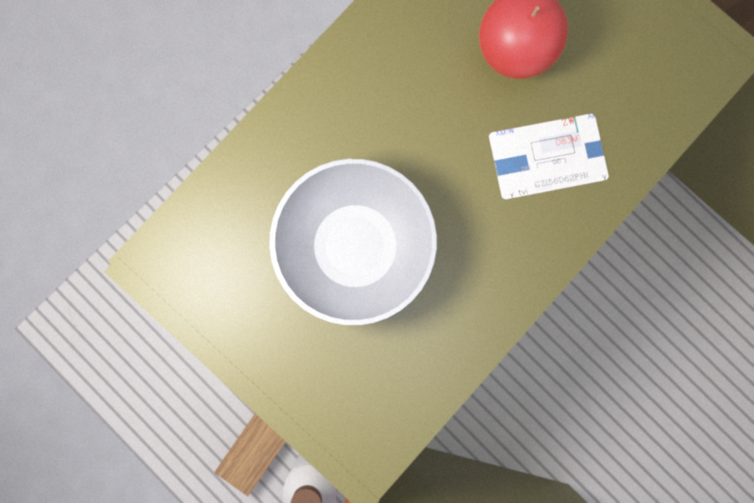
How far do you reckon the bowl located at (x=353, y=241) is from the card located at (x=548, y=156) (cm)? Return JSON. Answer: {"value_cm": 16.9}
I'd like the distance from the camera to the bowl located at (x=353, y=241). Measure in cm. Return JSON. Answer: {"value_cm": 45.8}
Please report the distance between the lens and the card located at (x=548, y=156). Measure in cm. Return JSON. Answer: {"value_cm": 46.7}
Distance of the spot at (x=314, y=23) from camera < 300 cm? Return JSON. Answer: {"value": true}
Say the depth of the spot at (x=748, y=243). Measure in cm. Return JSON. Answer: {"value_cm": 71.2}
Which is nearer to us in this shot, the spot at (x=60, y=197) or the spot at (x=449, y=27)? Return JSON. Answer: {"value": "spot at (x=449, y=27)"}
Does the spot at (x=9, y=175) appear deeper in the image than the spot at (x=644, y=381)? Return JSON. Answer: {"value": true}
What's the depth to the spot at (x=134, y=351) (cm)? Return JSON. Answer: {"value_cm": 69.8}
